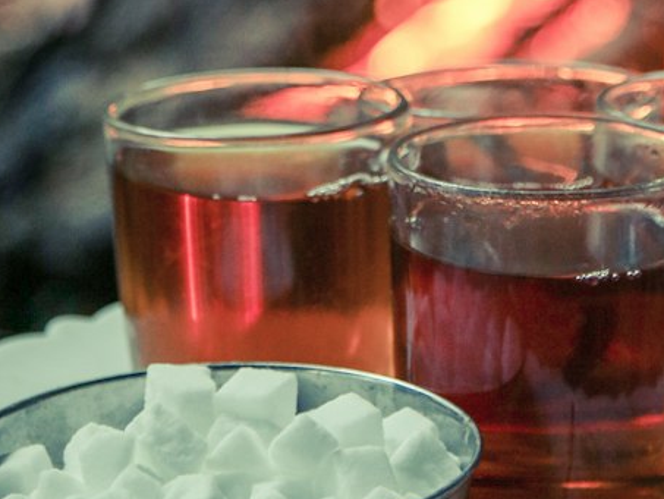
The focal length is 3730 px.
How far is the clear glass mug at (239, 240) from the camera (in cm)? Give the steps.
Opposite edges: (256, 70), (256, 361)
Physical span: about 6.6 cm
Span in pixels = 361 - 70 = 291 px
Distance from the camera = focal length * physical span / span in pixels = 3730 * 6.6 / 291 = 84.6 cm
